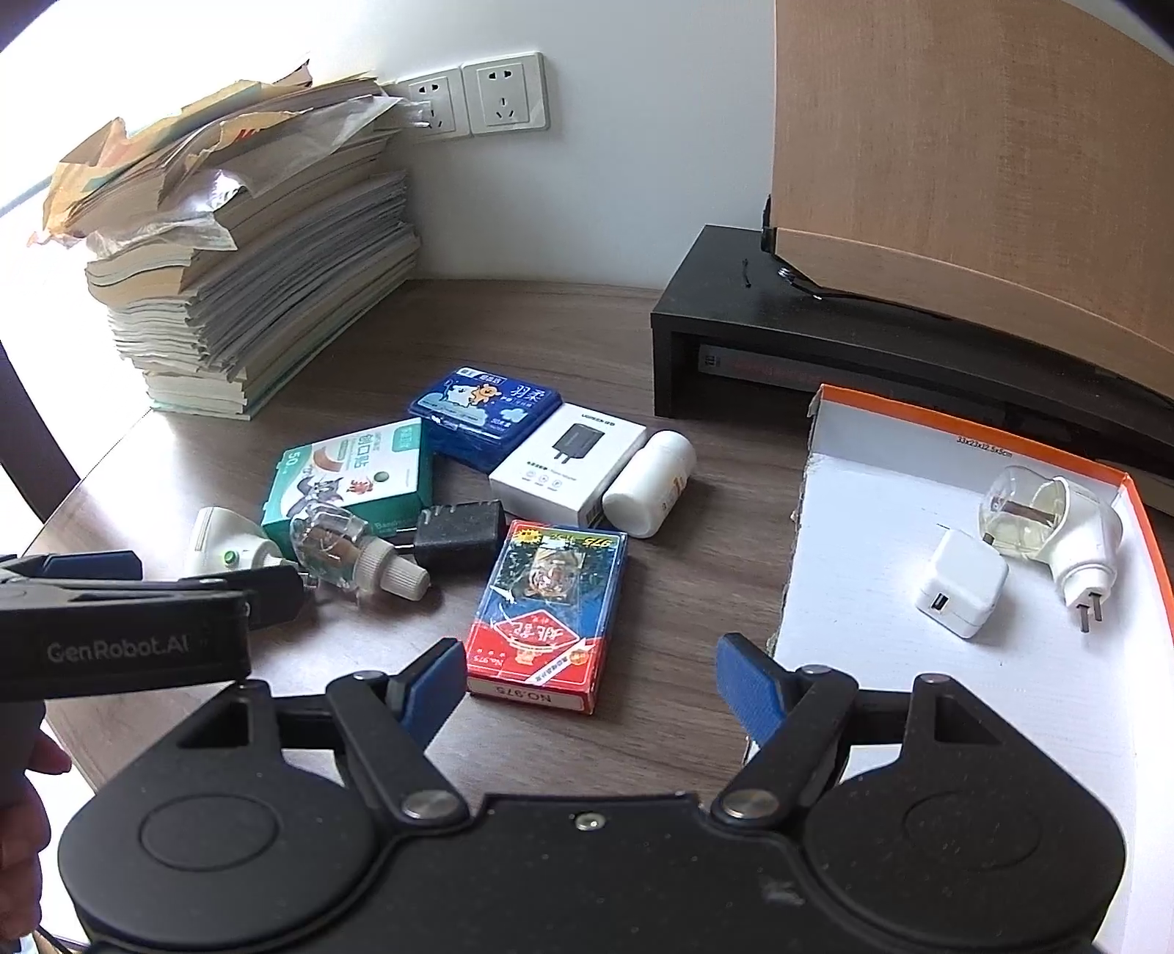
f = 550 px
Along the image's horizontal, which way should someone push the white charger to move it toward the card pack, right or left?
Left

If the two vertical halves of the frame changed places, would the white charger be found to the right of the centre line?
No

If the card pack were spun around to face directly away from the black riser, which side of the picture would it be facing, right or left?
Left

